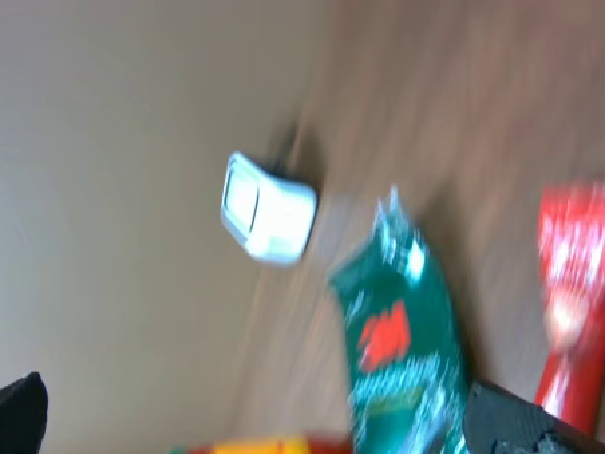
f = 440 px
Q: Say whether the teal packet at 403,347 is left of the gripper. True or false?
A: false
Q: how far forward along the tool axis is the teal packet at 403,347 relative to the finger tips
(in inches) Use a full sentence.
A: Looking down the gripper's axis, the fingertips are behind the teal packet at 403,347 by 6 inches.
